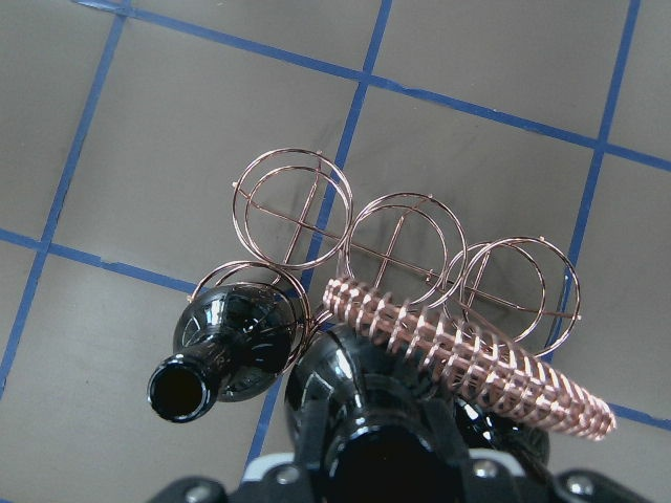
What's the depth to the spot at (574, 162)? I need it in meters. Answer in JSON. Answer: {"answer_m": 0.466}
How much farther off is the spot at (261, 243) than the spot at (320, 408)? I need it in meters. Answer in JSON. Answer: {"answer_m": 0.312}
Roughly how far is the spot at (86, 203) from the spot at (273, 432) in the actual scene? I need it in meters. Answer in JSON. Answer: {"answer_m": 0.278}
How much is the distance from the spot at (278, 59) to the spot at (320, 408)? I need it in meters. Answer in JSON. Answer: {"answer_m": 0.398}
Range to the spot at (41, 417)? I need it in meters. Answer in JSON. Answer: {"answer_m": 0.449}
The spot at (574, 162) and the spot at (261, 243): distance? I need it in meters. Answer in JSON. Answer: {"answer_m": 0.310}
